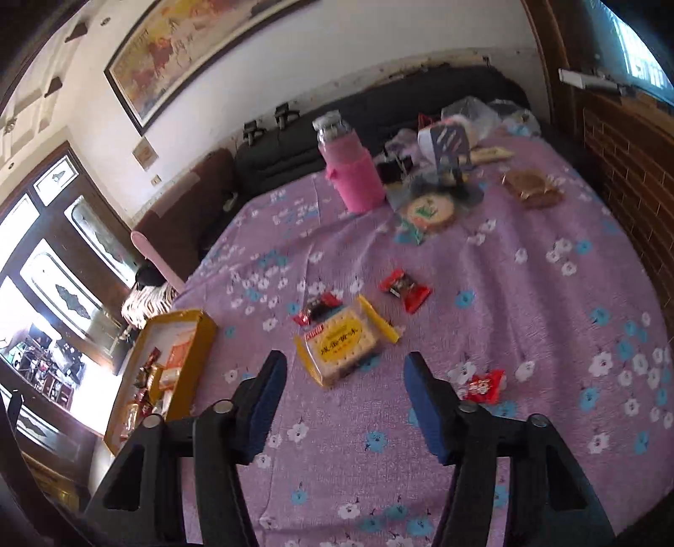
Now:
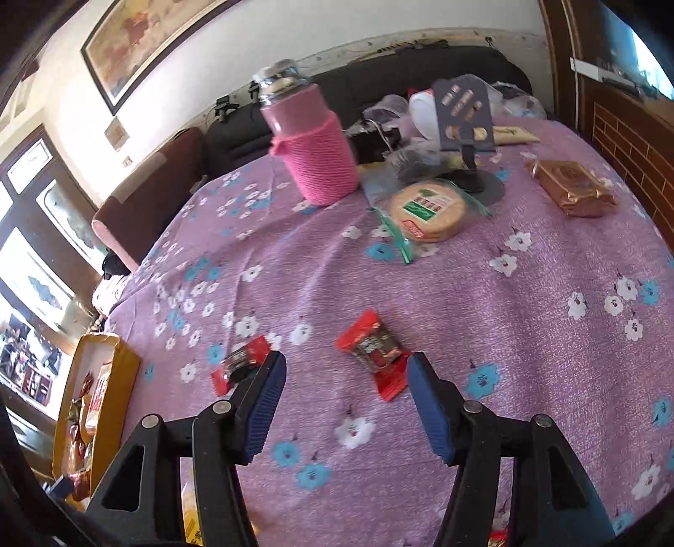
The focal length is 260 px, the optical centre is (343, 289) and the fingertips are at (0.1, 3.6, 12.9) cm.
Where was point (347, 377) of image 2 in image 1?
[387, 305]
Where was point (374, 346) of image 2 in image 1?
[402, 284]
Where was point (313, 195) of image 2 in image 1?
[354, 206]
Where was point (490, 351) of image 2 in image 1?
[468, 283]
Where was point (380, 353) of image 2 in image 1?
[405, 287]
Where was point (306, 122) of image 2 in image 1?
[349, 158]
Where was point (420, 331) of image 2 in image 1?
[427, 276]
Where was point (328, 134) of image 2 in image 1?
[364, 165]
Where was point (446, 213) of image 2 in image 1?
[441, 213]
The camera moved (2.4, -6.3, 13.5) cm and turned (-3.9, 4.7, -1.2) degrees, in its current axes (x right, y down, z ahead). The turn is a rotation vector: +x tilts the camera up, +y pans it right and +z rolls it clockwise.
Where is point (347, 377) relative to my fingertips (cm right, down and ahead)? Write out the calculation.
Same point in image 1: (387, 305)
Lens distortion: small
Without the rotation = (387, 305) rotated by (3.9, -4.7, 1.2) degrees = (365, 288)
Shift in y = 288 - 377 = -89 px
Pixels from centre = 288 - 289 = -1 px
Depth = (focal length * move down - pixels from centre * move ahead) / shift = (260 * (-6.3) - (-1) * 13.5) / (-89) = (-1638 - (-13.5)) / (-89) = -1624.5 / (-89) = 18.3 cm
Right of the camera ≈ 0.2 cm
Down from the camera ≈ 6.4 cm
Offset = (right, down, depth) - fingertips = (0.2, 6.4, 18.3) - (0.1, 3.6, 12.9) = (0.1, 2.8, 5.4) cm
Between the fingers? no
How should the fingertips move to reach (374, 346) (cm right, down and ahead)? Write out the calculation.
Same point in image 1: (402, 284)
Lens distortion: small
Without the rotation = (402, 284) rotated by (3.9, -4.7, 1.2) degrees = (380, 267)
Shift in y = 267 - 346 = -79 px
Pixels from centre = 267 - 289 = -22 px
Depth = (focal length * move down - pixels from centre * move ahead) / shift = (260 * (-6.3) - (-22) * 13.5) / (-79) = (-1638 - (-297)) / (-79) = -1341 / (-79) = 17.0 cm
Right of the camera = (x - centre x) * depth / focal length = (374 - 343) * 17.0 / 260 = 2.0 cm
Down from the camera = (y - centre y) * depth / focal length = (346 - 289) * 17.0 / 260 = 3.7 cm
Offset = (right, down, depth) - fingertips = (2.0, 3.7, 17.0) - (0.1, 3.6, 12.9) = (1.9, 0.1, 4.1) cm
Between the fingers? no
